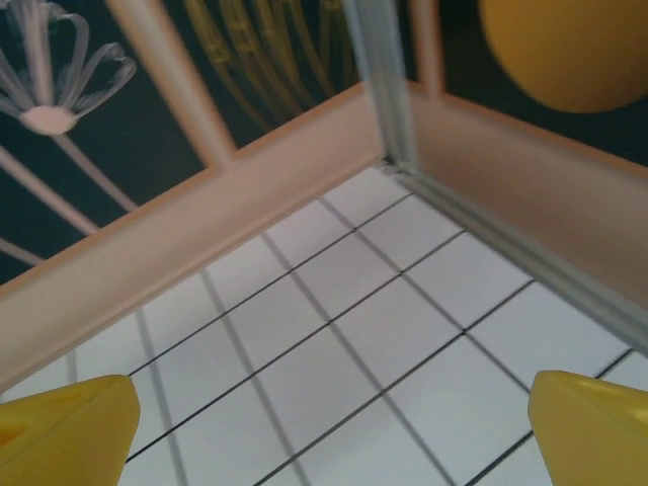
The front-to-back separation from the spot at 446,22 back to the spot at 138,346 is 7.0 cm.
Between the spot at 254,292 and the spot at 34,99, the one lying at greater depth is the spot at 254,292.
Seen from the camera, the spot at 138,137 lies at a depth of 46.5 cm.
